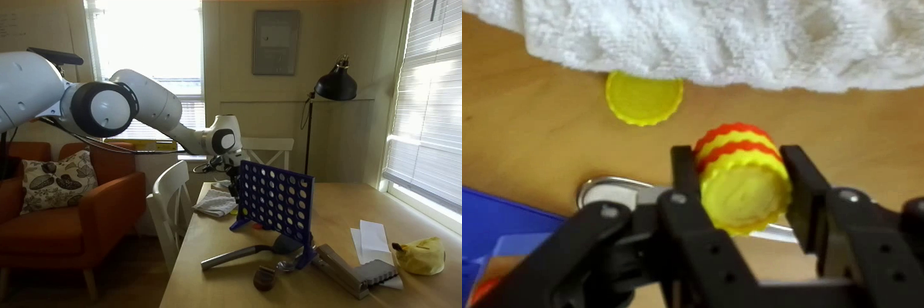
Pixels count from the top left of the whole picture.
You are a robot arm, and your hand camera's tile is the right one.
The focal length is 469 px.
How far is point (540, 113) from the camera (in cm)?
19.7
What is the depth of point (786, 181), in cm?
15.1
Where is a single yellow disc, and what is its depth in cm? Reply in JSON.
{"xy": [644, 102], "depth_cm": 19.4}
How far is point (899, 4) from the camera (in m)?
0.166
